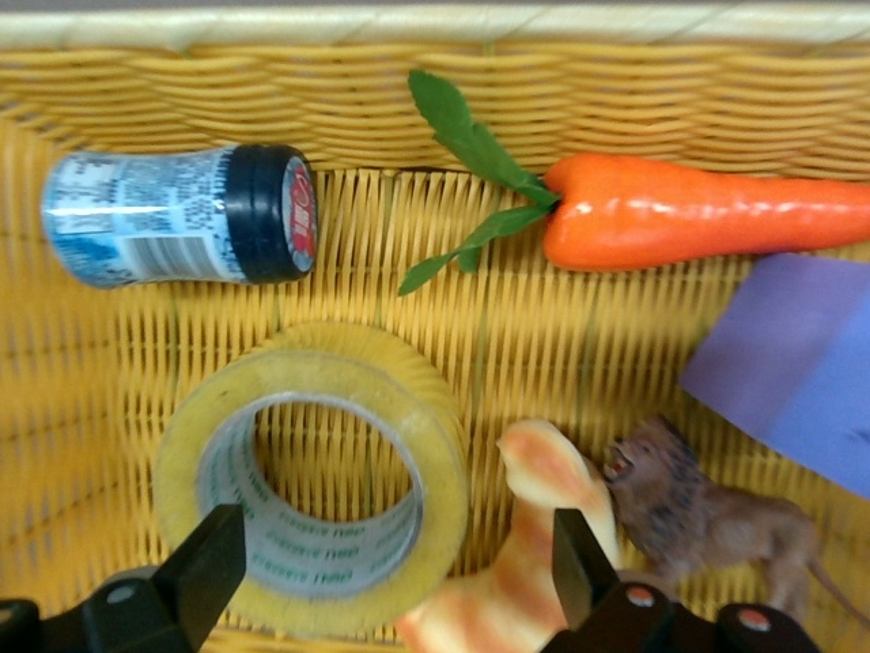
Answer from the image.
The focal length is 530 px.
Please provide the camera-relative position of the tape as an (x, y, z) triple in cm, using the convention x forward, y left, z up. (20.3, 4.4, -9.7)
